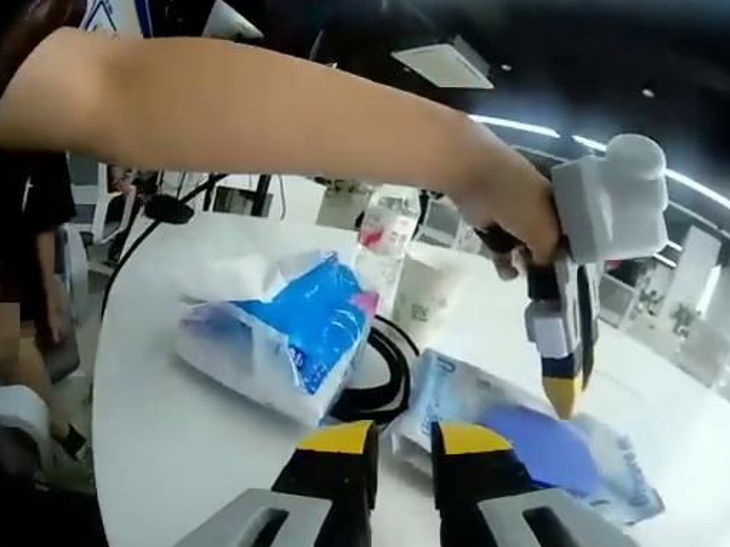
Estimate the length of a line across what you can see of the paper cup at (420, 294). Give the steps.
True span ≈ 5.6 cm
Opposite edges: (398, 287), (452, 306)
Apparent span = sqrt((452 - 398)^2 + (306 - 287)^2) = 57 px
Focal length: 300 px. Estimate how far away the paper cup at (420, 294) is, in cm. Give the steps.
Depth = focal length * true span / apparent span = 300 * 5.6 / 57 = 29.5 cm
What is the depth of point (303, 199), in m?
1.999
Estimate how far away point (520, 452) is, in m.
0.175
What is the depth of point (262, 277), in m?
0.138
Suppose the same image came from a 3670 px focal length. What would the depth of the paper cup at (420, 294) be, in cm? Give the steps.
Depth = focal length * true span / apparent span = 3670 * 5.6 / 57 = 360.6 cm
